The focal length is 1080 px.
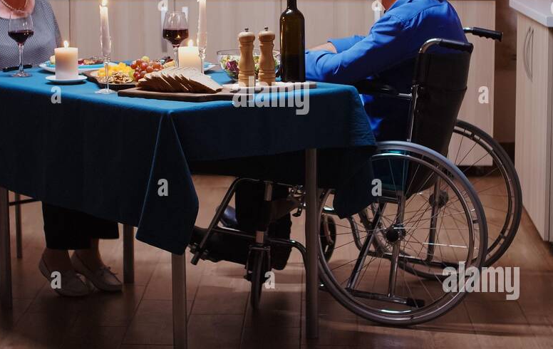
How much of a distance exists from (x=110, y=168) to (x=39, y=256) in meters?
1.36

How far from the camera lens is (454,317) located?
3.35m

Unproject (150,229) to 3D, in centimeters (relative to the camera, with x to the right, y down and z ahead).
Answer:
(-30, 13, 261)

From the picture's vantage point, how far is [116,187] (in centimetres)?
274

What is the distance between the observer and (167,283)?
3.69 metres

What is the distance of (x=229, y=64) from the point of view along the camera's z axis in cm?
307

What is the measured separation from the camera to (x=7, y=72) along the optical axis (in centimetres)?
331

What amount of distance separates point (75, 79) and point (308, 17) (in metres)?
2.42

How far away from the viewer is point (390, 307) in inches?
136

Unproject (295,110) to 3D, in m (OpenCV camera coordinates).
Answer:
(0.05, -0.17, 2.81)

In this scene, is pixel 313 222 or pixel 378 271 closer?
pixel 313 222

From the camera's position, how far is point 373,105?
3.25 meters

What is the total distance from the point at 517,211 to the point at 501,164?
6.3 inches

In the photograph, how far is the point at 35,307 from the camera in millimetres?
3431

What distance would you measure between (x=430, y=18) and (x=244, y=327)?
1.08 m

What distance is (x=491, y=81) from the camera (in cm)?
526

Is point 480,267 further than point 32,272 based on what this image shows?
No

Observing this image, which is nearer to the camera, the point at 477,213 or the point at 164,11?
the point at 477,213

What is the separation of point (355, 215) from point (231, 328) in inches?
47.4

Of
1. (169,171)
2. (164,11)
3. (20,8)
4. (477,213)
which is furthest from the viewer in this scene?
(164,11)

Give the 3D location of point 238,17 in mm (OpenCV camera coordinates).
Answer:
(-190, -781, 5346)

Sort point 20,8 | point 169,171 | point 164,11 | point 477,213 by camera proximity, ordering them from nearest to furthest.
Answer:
point 169,171 < point 477,213 < point 20,8 < point 164,11

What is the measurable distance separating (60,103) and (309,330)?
0.97 meters
